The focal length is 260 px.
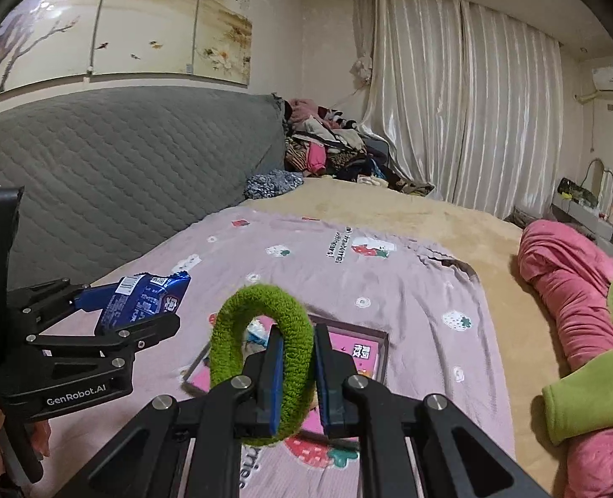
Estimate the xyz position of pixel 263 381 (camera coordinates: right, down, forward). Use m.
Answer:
(-0.013, 0.042, 0.073)

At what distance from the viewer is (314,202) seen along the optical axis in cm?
125.0

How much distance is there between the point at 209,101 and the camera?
3.418 ft

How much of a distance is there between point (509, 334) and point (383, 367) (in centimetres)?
37.4

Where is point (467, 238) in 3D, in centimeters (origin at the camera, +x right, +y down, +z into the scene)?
(68.5, -5.3, 94.7)

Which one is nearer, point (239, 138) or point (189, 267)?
point (189, 267)

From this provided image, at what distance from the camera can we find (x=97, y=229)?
1.934 ft

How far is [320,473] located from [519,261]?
90.6 cm

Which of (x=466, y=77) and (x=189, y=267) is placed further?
(x=466, y=77)

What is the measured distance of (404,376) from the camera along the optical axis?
0.388m

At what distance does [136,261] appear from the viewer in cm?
67.1

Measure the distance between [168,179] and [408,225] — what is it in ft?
3.226

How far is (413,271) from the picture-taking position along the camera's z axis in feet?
2.240

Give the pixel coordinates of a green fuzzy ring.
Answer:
(261,308)

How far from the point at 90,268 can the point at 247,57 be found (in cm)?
167.9

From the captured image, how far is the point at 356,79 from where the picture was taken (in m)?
2.193

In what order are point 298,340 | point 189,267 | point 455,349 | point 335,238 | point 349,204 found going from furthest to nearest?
point 349,204 → point 335,238 → point 189,267 → point 455,349 → point 298,340

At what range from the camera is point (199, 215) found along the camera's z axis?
1.029m
